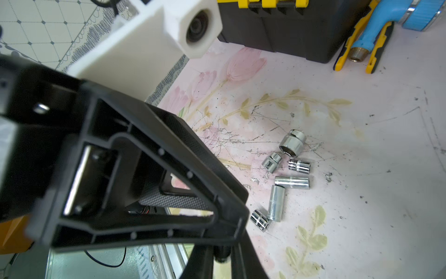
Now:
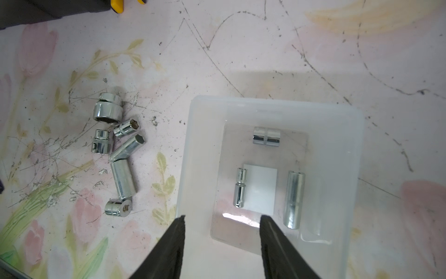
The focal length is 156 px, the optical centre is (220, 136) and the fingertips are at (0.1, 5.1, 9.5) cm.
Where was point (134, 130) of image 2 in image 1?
[307, 172]
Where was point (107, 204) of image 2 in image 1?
[255, 212]
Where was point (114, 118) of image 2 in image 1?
[295, 153]
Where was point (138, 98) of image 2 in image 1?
[319, 147]
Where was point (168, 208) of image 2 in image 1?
[306, 259]
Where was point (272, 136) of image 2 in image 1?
out of view
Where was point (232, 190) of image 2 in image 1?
out of view
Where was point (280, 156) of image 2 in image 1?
out of view
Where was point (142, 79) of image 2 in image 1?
[333, 134]
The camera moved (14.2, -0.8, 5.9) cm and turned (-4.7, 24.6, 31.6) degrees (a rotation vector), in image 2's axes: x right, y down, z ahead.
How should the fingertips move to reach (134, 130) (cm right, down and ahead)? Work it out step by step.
Same point in image 1: (307, 172)
Lens distortion: small
Corrected for the turn = (307, 172) rotated by (4.7, -24.6, -31.6) degrees = (237, 128)
Parallax in x = 237 − 134 = 103 px
Pixels from centre = 237 − 220 = 17 px
Depth = (focal length × move right − pixels from centre × move ahead) ÷ parallax = (156 × 14.2 − 17 × 5.9) ÷ 103 = (2215.2 − 100.3) ÷ 103 = 2114.9 ÷ 103 = 20.5 cm
Right of the camera = (x − centre x) × depth ÷ focal length = (134 − 220) × 20.5 ÷ 156 = -11.3 cm
Down from the camera = (y − centre y) × depth ÷ focal length = (130 − 136) × 20.5 ÷ 156 = -0.8 cm
From the fingertips = (right, down, depth) − fingertips = (-11.3, -0.8, 20.5) − (0.1, 5.1, 9.5) = (-11.4, -5.9, 11.0) cm
Between the fingers? no
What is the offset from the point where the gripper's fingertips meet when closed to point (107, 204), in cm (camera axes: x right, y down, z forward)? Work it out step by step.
Same point in image 1: (255, 212)
Lens distortion: small
Corrected for the turn = (255, 212) rotated by (4.7, -24.6, -31.6) degrees = (219, 184)
Parallax in x = 219 − 107 = 112 px
Pixels from centre = 219 − 220 = -1 px
Depth = (focal length × move right − pixels from centre × move ahead) ÷ parallax = (156 × 14.2 − (-1) × 5.9) ÷ 112 = (2215.2 − (-5.9)) ÷ 112 = 2221.1 ÷ 112 = 19.8 cm
Right of the camera ≈ -14.3 cm
Down from the camera ≈ 8.1 cm
From the fingertips = (right, down, depth) − fingertips = (-14.3, 8.1, 19.8) − (0.1, 5.1, 9.5) = (-14.4, 3.0, 10.3) cm
Between the fingers? no
